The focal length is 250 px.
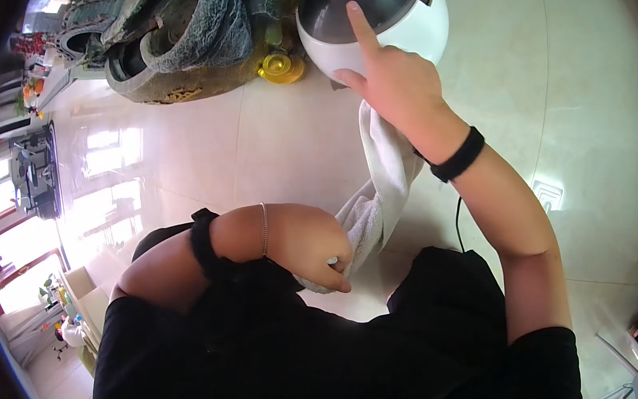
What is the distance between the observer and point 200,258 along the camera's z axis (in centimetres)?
21.0

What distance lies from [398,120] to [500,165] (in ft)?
0.403

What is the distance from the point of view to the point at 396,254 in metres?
0.619

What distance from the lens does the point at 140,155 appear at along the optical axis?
3784mm

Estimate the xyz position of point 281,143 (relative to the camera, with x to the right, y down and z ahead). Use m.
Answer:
(-0.101, -0.149, 0.642)

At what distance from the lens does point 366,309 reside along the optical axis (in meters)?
0.673

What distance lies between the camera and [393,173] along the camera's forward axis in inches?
13.76

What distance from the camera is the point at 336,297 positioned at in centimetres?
67.2

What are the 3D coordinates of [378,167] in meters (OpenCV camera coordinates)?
(0.089, -0.048, 0.363)

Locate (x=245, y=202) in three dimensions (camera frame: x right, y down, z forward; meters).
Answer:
(-0.229, 0.008, 0.740)

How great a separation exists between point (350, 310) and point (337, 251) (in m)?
0.519

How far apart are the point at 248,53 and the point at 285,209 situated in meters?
0.320

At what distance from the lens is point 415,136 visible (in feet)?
0.762

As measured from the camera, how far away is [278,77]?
526 millimetres

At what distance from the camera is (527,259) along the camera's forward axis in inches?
7.35
